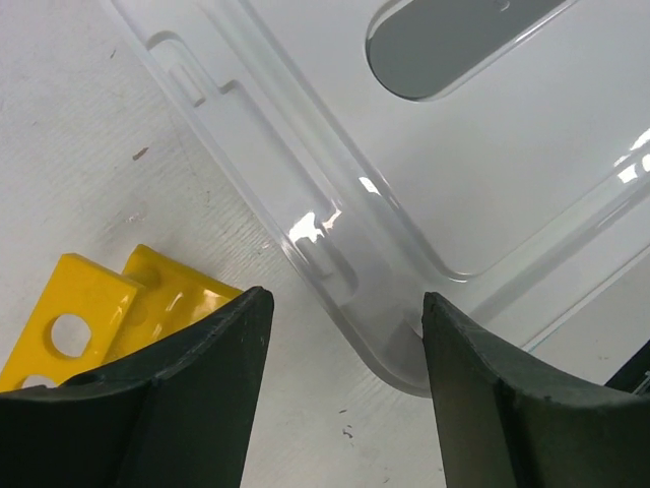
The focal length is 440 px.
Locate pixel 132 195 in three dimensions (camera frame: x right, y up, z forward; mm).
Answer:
(-128, 32, 305)

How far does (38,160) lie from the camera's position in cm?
30.4

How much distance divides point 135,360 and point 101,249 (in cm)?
24.5

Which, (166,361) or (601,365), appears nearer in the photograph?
(166,361)

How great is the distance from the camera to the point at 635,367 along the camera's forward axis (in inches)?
12.19

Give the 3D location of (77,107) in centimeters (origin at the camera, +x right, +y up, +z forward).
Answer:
(-16.4, 9.1, 30.5)

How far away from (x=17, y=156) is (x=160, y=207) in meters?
0.098

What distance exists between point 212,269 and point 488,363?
248 mm

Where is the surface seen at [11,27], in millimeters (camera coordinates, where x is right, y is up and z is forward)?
(-205, 142, 305)

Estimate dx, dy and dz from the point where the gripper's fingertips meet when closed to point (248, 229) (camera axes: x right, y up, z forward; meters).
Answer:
(-0.059, 0.029, 0.156)

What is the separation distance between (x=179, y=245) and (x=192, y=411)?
0.235 metres

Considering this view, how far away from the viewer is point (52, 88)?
30.5 cm

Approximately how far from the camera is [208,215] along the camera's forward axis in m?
0.305

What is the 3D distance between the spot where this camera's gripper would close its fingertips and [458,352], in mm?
62

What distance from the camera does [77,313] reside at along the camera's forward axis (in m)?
0.214

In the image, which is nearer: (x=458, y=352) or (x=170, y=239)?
(x=458, y=352)

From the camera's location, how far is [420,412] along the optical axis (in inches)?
12.04

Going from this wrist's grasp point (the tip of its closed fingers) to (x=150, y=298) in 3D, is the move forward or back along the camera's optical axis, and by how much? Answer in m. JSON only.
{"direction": "forward", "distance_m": 0.141}

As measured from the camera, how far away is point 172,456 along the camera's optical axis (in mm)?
75

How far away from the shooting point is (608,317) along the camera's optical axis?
0.307 meters

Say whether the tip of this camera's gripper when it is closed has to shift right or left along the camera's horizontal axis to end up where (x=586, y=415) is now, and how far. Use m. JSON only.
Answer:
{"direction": "right", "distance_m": 0.019}

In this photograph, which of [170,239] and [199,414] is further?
[170,239]

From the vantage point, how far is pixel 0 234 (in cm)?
30.4

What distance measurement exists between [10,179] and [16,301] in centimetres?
8.0

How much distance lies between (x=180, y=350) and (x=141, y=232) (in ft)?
0.767
